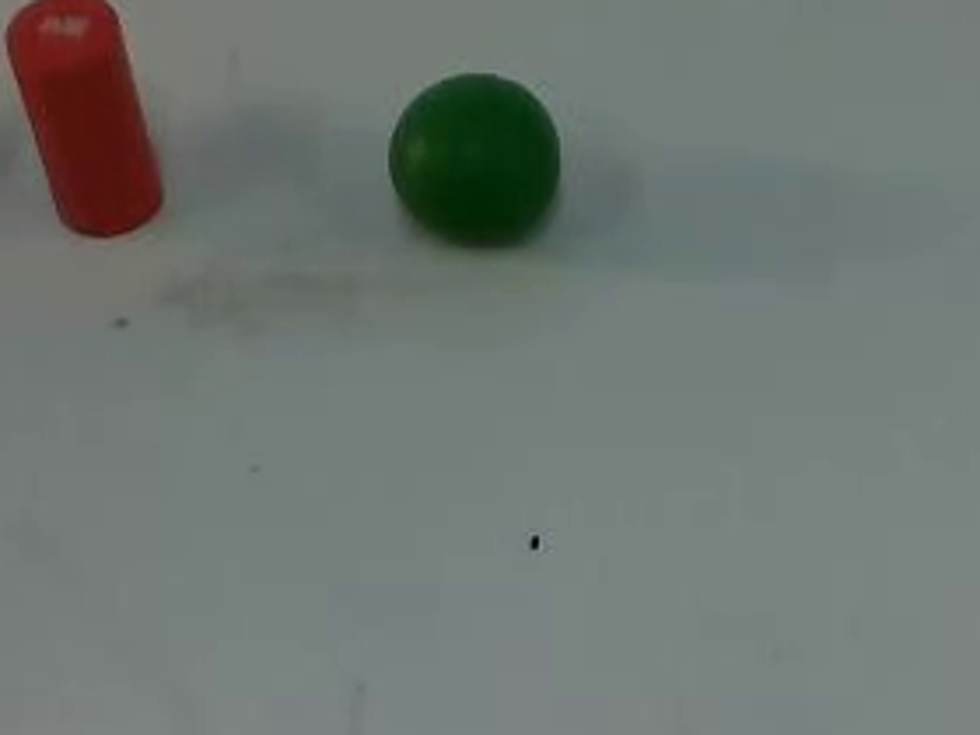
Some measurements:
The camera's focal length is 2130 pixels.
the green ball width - 1.7 inches
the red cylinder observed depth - 20.9 inches
